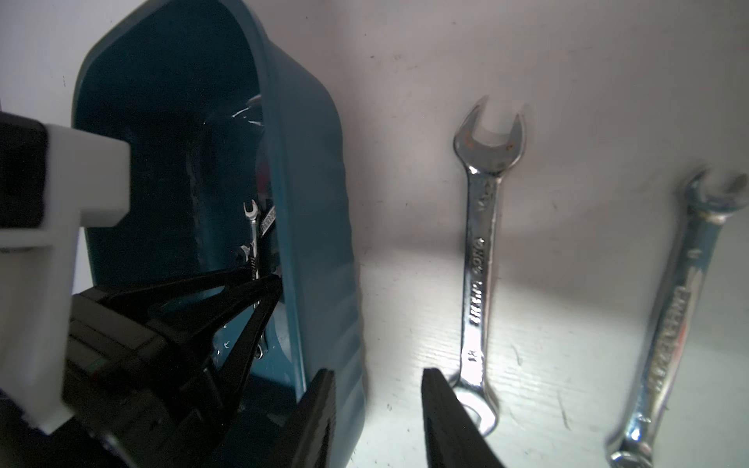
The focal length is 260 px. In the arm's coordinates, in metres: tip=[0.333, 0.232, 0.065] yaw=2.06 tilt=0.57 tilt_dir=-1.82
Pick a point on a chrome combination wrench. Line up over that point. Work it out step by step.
Chrome combination wrench: at (673, 325)
Spot straight below the gripper: (416, 325)
Gap right in the picture ≈ 0.098 m
Gap up in the picture ≈ 0.019 m
Picture right, in the arm's axes = (cos(yaw), sin(yaw)) = (cos(2.06), sin(2.06)) = (-0.470, 0.883)
Picture up, in the arm's axes = (-sin(yaw), cos(yaw)) = (-0.883, -0.470)
Move = gap right × picture right + gap up × picture up = 0.098 × (-0.470, 0.883) + 0.019 × (-0.883, -0.470) = (-0.063, 0.078) m
New position = tip + move = (0.333, 0.232) + (-0.063, 0.078) = (0.270, 0.310) m
Distance to move = √((-0.063)² + 0.078²) = 0.100 m
Already lined up (within 0.02 m)? 0.100 ≥ 0.02, so no
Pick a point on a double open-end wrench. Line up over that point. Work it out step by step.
Double open-end wrench: at (479, 250)
Spot straight below the gripper: (416, 325)
Gap right in the picture ≈ 0.031 m
Gap up in the picture ≈ 0.040 m
Picture right, in the arm's axes = (cos(yaw), sin(yaw)) = (cos(2.06), sin(2.06)) = (-0.470, 0.883)
Picture up, in the arm's axes = (-sin(yaw), cos(yaw)) = (-0.883, -0.470)
Move = gap right × picture right + gap up × picture up = 0.031 × (-0.470, 0.883) + 0.040 × (-0.883, -0.470) = (-0.050, 0.009) m
New position = tip + move = (0.333, 0.232) + (-0.050, 0.009) = (0.283, 0.241) m
Distance to move = √((-0.050)² + 0.009²) = 0.051 m
Already lined up (within 0.02 m)? 0.051 ≥ 0.02, so no
